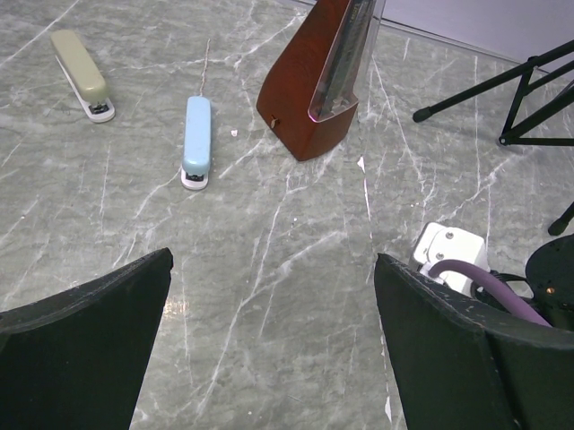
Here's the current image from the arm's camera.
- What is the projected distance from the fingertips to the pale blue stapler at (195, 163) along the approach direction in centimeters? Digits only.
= 19.1
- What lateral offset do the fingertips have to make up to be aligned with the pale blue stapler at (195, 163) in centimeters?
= 8.9 to the left
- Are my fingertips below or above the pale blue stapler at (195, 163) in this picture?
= below
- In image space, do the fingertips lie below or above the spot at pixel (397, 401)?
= above
